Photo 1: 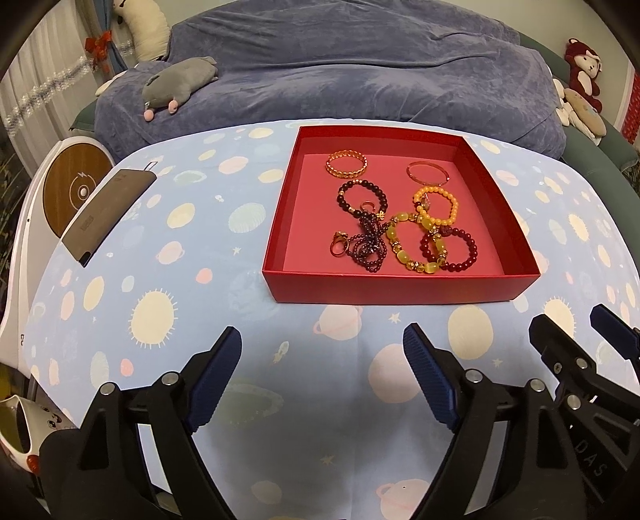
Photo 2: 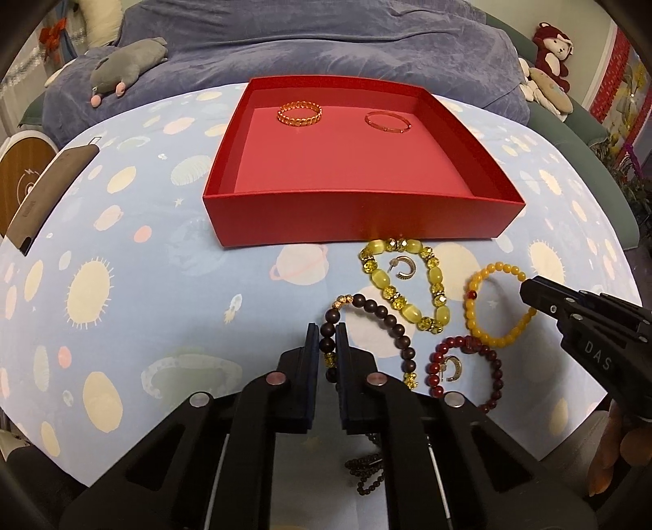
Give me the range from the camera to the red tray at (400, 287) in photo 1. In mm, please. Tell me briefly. Approximately 177 millimetres.
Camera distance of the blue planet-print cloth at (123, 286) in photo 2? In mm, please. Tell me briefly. 149 millimetres.
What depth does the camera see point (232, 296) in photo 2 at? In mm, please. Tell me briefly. 156 millimetres, roughly.
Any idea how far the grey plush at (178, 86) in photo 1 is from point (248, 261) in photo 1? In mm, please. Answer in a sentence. I get 999 millimetres.
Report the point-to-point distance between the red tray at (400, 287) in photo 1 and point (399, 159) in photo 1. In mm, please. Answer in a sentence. My estimate is 231 millimetres.
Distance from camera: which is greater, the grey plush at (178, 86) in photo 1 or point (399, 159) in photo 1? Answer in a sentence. The grey plush at (178, 86) in photo 1 is deeper.
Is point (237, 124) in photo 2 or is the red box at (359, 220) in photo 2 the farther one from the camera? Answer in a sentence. Point (237, 124) in photo 2 is further.
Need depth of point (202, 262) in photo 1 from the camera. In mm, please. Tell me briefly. Maybe 245 millimetres.
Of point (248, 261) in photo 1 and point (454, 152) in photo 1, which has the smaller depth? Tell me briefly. Closer: point (248, 261) in photo 1
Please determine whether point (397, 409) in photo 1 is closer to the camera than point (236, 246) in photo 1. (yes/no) Yes.
